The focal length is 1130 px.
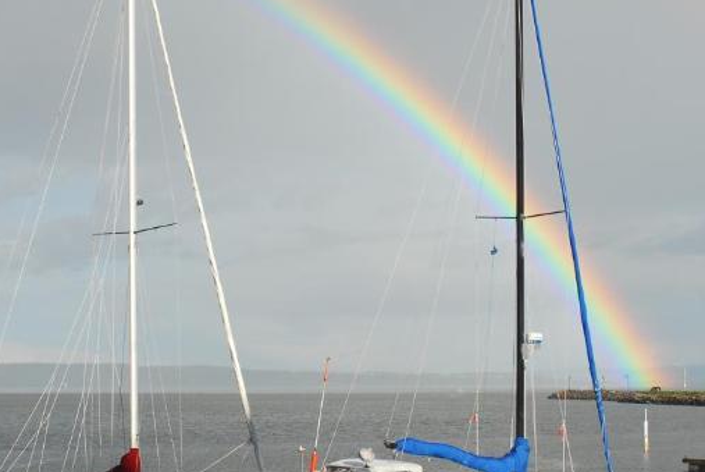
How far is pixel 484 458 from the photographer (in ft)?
117

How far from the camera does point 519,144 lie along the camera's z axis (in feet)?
127

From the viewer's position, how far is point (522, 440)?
35.4 metres

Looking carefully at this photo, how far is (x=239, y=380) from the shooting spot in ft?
98.4

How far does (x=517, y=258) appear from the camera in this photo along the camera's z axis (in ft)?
123

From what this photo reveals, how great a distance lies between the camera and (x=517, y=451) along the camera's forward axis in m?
35.1
